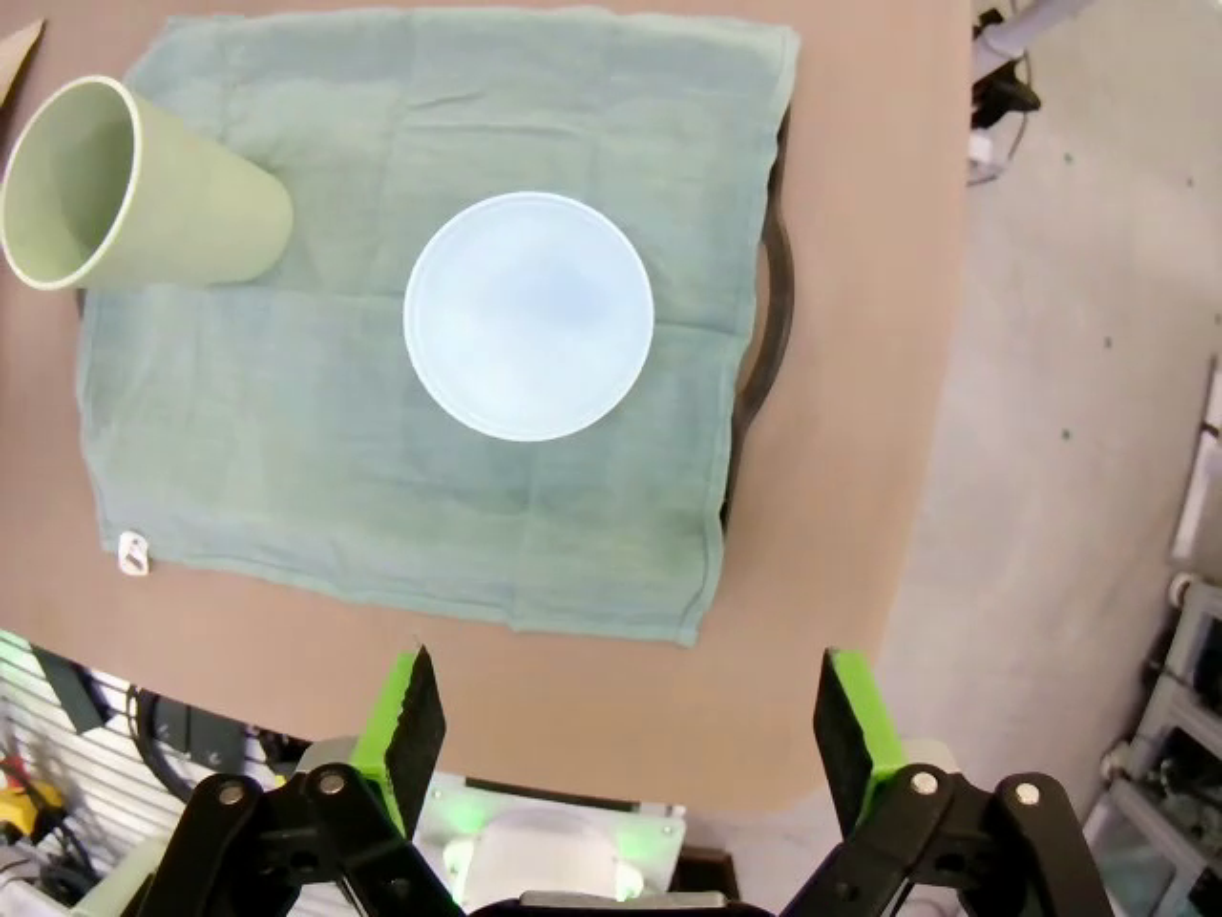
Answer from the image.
The blue bowl — how wide is it in reality in cm? Number only.
=> 11.4
How far off is the blue bowl from whoever took this picture in cm? Number only.
=> 30.6
